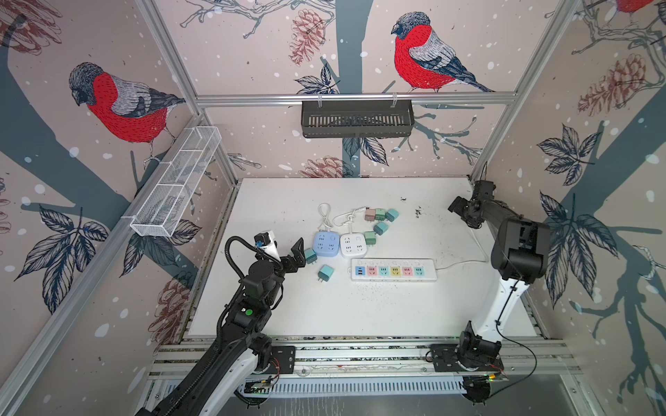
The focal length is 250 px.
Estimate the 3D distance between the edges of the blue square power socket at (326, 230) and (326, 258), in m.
0.107
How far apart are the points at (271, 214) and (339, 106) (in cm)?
53.4
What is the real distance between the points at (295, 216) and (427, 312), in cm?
63.3
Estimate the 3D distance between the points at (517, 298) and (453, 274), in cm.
33.2
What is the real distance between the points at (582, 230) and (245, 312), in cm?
90.0
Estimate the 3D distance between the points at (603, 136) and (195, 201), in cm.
126.9
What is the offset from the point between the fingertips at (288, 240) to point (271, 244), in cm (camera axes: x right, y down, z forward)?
-2.3, -0.7, -10.9
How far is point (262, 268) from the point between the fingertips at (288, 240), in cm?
20.1
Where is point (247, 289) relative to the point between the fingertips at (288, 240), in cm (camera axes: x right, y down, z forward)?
-5.3, 8.1, -20.7
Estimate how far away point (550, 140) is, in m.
0.784
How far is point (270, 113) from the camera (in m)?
1.020
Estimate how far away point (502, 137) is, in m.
1.054
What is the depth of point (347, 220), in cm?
106.4
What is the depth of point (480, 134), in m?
1.087
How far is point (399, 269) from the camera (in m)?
0.901
